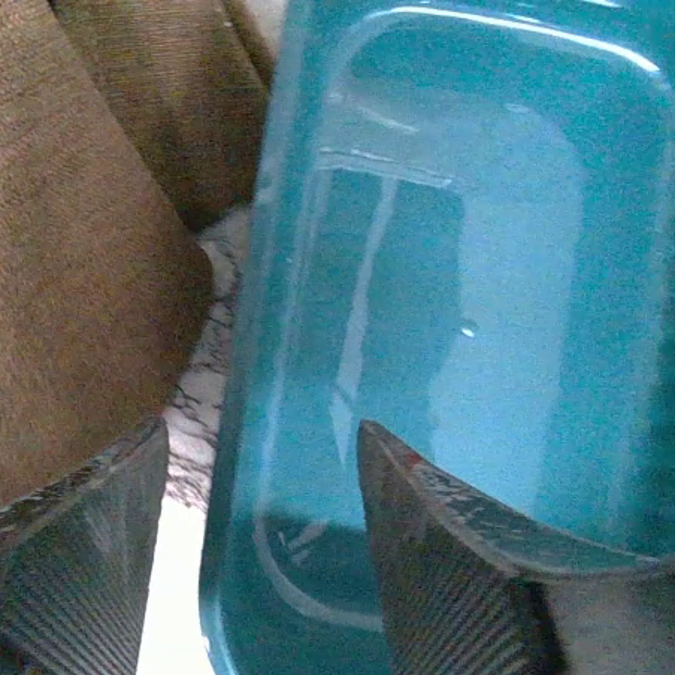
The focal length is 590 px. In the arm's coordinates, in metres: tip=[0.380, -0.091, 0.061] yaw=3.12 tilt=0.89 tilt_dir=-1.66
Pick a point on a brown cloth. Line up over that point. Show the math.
Brown cloth: at (0, 282)
Spot straight below the gripper: (236, 413)
Gap right in the image ~ -0.050 m
Gap up in the image ~ 0.033 m
Image right, in the arm's axes = (cos(yaw), sin(yaw)) = (cos(3.12), sin(3.12)) = (-1.000, 0.022)
Image up, in the arm's axes = (-sin(yaw), cos(yaw)) = (-0.022, -1.000)
Move = gap right * image right + gap up * image up = -0.050 * (-1.000, 0.022) + 0.033 * (-0.022, -1.000) = (0.049, -0.034) m
Target = tip + move = (0.380, -0.091) + (0.049, -0.034) = (0.429, -0.125) m
Length of the move = sqrt(0.049**2 + (-0.034)**2) = 0.060 m
Lined up before moving (within 0.02 m)? 0.060 >= 0.02, so no
